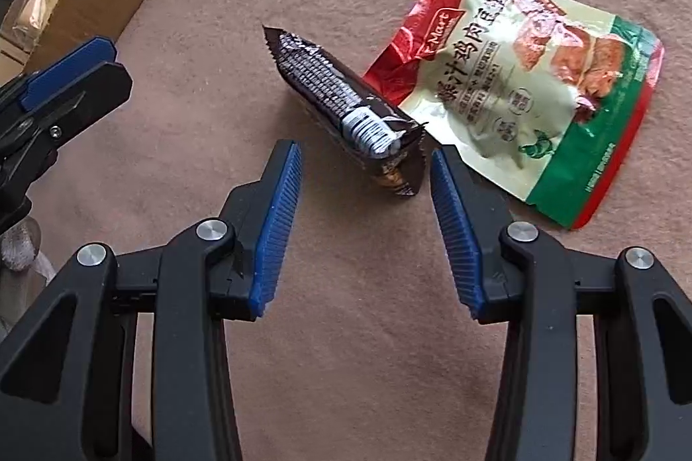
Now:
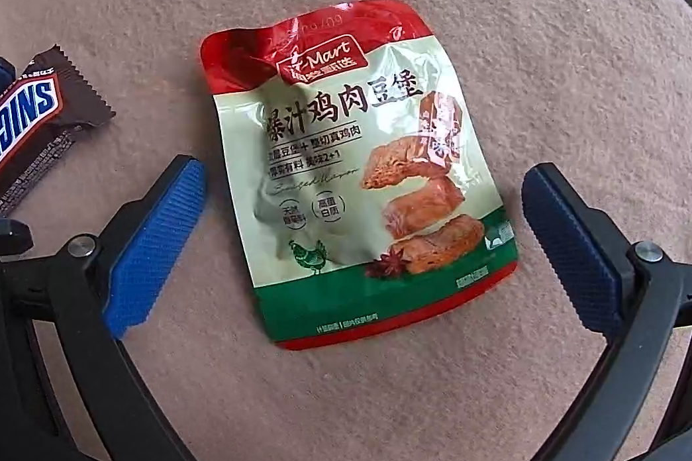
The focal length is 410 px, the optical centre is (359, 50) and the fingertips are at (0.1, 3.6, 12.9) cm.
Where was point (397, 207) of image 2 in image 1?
[558, 64]
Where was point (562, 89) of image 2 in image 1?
out of view
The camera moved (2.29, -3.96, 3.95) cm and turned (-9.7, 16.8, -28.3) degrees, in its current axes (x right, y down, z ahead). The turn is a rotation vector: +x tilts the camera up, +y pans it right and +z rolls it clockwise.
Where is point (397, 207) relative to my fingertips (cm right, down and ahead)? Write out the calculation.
Same point in image 1: (558, 64)
Lens distortion: significant, but it mostly cancels in the depth
With the camera's turn undone = (558, 64) rotated by (9.7, -16.8, 28.3) degrees = (417, 55)
Parallax in y = 55 - 207 = -152 px
Pixels from centre = 55 - 50 = 5 px
Depth = (focal length · move down - pixels from centre · move ahead) / parallax = (410 · (-3.96) - 5 · 3.95) / (-152) = (-1623.6 - 19.75) / (-152) = -1643.35 / (-152) = 10.8 cm
Right of the camera ≈ 1.1 cm
Down from the camera ≈ 4.4 cm
From the fingertips = (right, down, depth) - fingertips = (1.1, 4.4, 10.8) - (0.1, 3.6, 12.9) = (1.0, 0.8, -2.1) cm
Between the fingers? yes
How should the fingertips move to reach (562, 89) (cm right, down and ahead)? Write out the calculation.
Same point in image 1: out of view, so can't triangulate
Depth by eye ≈ 12.9 cm
Right of the camera ≈ 7.0 cm
Down from the camera ≈ 1.4 cm
From the fingertips = (right, down, depth) - fingertips = (7.0, 1.4, 12.9) - (0.1, 3.6, 12.9) = (6.9, -2.2, 0.0) cm
Between the fingers? no
